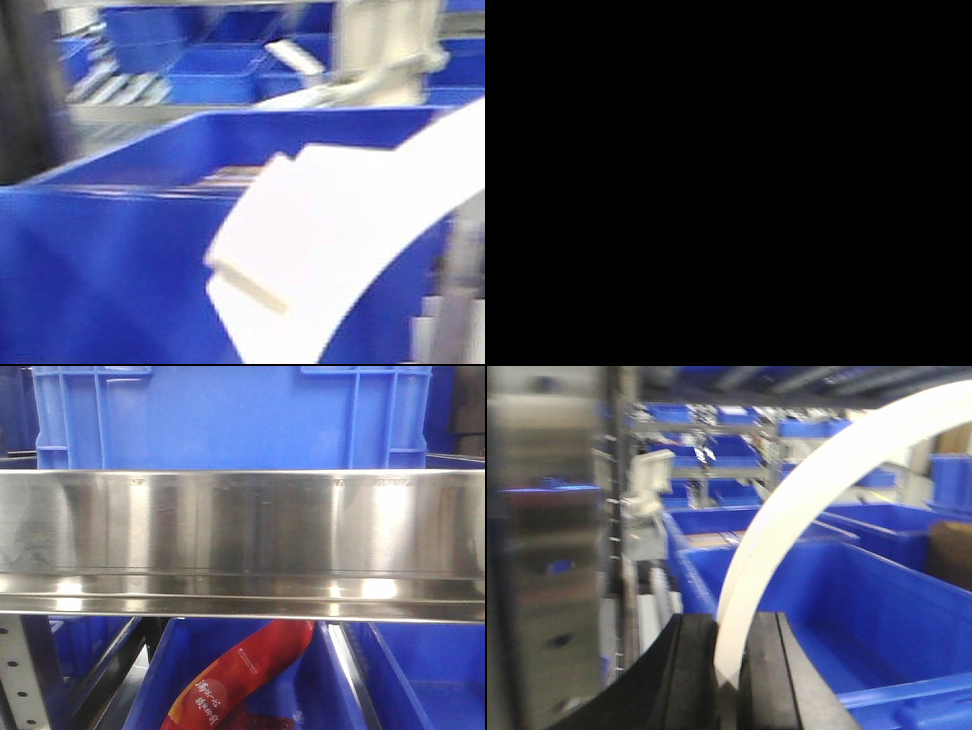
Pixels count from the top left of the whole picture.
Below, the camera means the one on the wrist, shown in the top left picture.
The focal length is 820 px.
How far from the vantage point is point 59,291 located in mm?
683

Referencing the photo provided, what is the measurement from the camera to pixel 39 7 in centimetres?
92.1

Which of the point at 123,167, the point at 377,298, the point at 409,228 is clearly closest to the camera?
the point at 409,228

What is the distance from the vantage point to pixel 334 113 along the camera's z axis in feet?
3.370

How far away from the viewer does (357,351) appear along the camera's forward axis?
24.08 inches

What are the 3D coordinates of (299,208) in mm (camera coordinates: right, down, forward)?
(8, 4, 116)

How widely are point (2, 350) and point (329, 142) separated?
511mm

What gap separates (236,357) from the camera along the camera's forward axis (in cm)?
65.9

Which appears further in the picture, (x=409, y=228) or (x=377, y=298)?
(x=377, y=298)

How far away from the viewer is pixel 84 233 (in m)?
0.661

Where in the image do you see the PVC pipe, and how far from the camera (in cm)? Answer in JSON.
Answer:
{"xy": [298, 251], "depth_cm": 10.7}

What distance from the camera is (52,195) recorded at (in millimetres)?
660

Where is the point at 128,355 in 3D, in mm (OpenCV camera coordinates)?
(-95, 144, 677)

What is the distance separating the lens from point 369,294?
23.68 inches

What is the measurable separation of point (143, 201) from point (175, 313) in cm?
9.6

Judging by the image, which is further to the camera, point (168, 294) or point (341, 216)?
point (168, 294)

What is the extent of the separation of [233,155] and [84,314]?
1.451 ft
